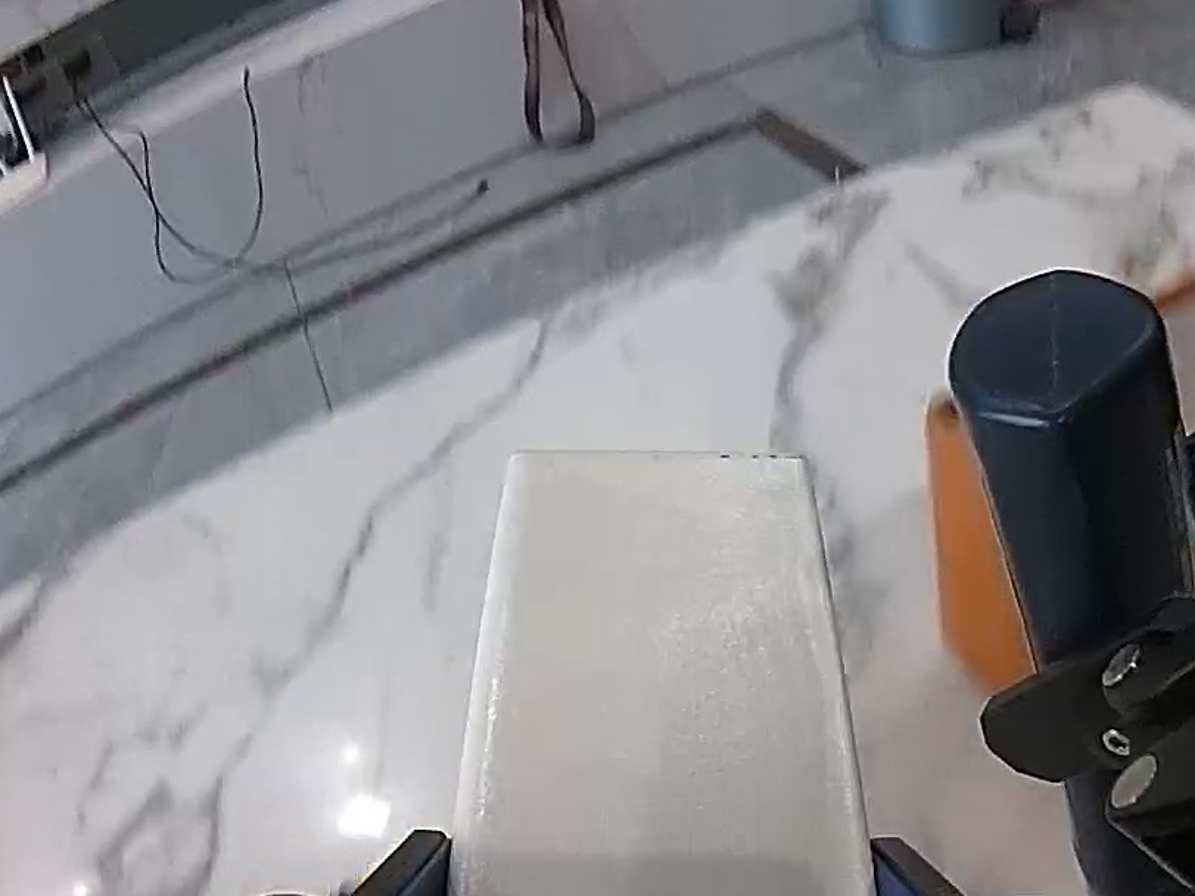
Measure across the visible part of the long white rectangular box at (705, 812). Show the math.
True size ~ 5.5 cm
Opposite edges: (452, 826), (864, 804)
Size in pixels = sqrt((864 - 452)**2 + (826 - 804)**2) = 413 px
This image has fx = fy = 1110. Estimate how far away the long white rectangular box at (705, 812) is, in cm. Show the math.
Distance from the camera = focal length * true size / size in pixels = 1110 * 5.5 / 413 = 14.8 cm
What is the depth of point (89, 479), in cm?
136.8
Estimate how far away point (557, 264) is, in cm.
142.0
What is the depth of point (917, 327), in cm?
53.3
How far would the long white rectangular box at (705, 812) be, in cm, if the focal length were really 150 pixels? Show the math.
Distance from the camera = focal length * true size / size in pixels = 150 * 5.5 / 413 = 2.0 cm
